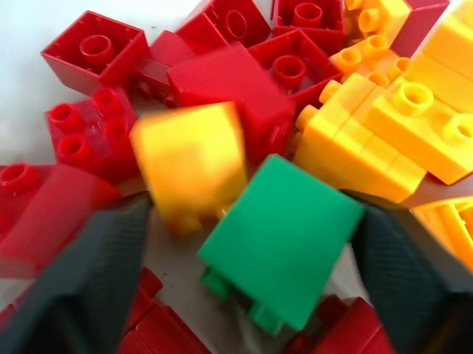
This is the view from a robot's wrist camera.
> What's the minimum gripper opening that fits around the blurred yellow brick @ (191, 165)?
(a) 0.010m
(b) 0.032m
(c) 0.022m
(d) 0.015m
b
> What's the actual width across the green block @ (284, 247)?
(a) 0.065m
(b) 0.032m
b
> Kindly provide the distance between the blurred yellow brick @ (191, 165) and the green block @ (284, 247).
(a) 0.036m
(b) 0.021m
a
